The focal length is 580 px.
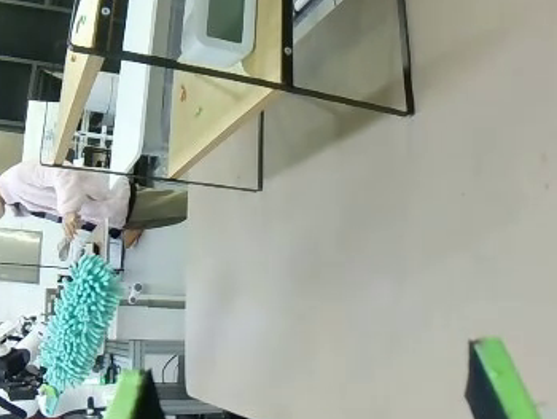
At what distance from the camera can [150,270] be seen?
4381 mm

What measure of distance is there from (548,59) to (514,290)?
0.650ft

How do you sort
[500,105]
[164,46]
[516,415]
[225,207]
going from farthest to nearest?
[164,46] → [225,207] → [500,105] → [516,415]

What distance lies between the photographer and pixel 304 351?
77.4 centimetres

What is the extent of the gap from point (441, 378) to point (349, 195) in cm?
26.4

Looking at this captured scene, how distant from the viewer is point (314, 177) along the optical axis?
0.791 m

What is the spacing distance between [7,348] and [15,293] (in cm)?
476.2

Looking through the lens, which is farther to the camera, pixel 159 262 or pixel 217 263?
pixel 159 262

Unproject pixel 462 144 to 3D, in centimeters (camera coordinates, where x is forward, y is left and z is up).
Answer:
(52.9, -17.6, 6.2)

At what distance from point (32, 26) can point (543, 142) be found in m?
6.184

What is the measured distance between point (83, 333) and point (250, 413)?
0.312 m

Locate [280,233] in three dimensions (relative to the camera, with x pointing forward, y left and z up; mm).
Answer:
(873, -3, -36)

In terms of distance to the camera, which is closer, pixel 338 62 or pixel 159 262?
pixel 338 62

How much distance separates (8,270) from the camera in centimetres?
531.4

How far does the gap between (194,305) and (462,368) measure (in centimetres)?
79.9

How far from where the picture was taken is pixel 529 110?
1.486 ft

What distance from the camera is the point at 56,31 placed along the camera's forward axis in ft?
18.741

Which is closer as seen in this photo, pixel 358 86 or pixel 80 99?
pixel 80 99

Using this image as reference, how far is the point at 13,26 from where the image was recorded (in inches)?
214.87

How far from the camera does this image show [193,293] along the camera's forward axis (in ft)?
4.017

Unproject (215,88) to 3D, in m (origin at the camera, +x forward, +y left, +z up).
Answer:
(0.706, 0.080, 0.152)

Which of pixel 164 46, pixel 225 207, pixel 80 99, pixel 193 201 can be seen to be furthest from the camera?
pixel 164 46

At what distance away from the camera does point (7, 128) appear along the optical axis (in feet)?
18.270
